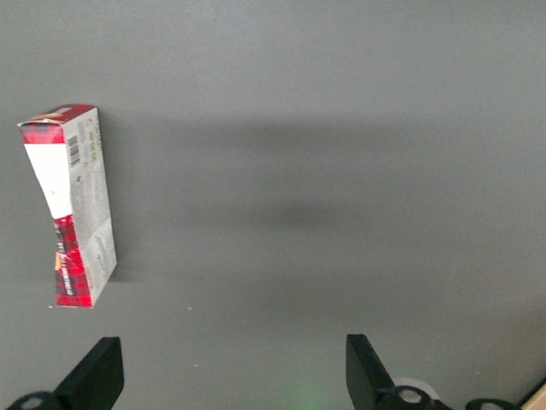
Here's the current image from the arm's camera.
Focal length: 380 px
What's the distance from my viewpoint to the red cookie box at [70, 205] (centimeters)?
38.5 centimeters

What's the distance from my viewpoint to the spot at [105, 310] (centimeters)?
55.3 centimeters

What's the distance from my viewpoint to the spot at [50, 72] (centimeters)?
42.6 centimeters

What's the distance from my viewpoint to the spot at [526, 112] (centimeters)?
47.3 centimeters

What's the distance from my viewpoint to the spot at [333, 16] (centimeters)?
42.1 centimeters

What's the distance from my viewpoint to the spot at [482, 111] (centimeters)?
47.0 centimeters

